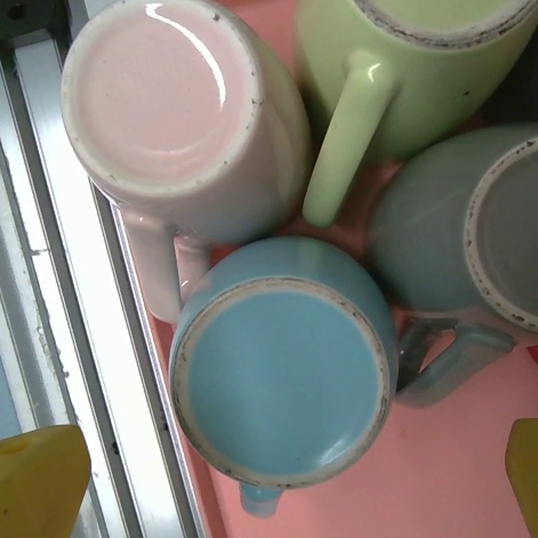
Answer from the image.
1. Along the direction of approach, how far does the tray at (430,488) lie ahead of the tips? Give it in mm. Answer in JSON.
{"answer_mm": 85}
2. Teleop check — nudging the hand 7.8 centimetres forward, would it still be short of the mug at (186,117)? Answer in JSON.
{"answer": false}
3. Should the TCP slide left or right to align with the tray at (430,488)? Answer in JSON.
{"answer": "right"}
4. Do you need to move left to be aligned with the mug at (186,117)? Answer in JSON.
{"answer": true}
